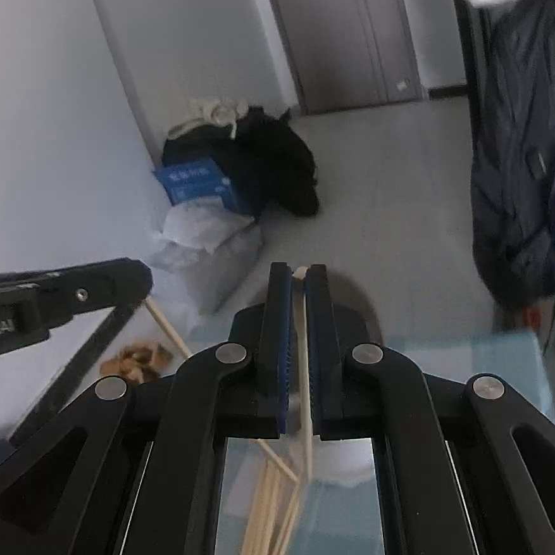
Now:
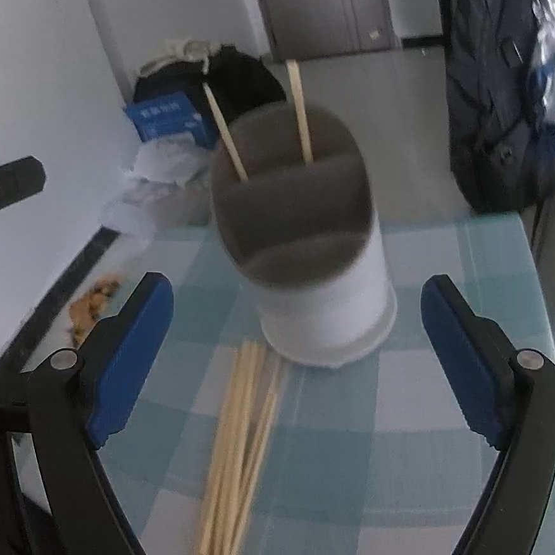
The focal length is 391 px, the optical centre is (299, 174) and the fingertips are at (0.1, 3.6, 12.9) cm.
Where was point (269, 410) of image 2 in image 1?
[292, 515]
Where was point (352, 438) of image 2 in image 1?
[360, 543]
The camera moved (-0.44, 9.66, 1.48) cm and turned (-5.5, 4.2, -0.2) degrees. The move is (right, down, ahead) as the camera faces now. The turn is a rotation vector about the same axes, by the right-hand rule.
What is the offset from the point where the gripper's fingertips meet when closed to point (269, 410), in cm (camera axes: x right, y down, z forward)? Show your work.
Match in image 1: (292, 515)
Lens distortion: too large to triangulate
Depth ≈ 25.7 cm
Right of the camera ≈ -2.2 cm
Down from the camera ≈ 18.0 cm
From the fingertips = (right, down, depth) − fingertips = (-2.2, 18.0, 25.7) − (0.1, 3.6, 12.9) = (-2.3, 14.4, 12.8) cm
Between the fingers? no
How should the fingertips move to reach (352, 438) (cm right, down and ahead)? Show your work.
Match in image 1: (360, 543)
Lens distortion: too large to triangulate
Depth ≈ 22.5 cm
Right of the camera ≈ 3.7 cm
Down from the camera ≈ 18.4 cm
From the fingertips = (right, down, depth) − fingertips = (3.7, 18.4, 22.5) − (0.1, 3.6, 12.9) = (3.6, 14.8, 9.6) cm
Between the fingers? no
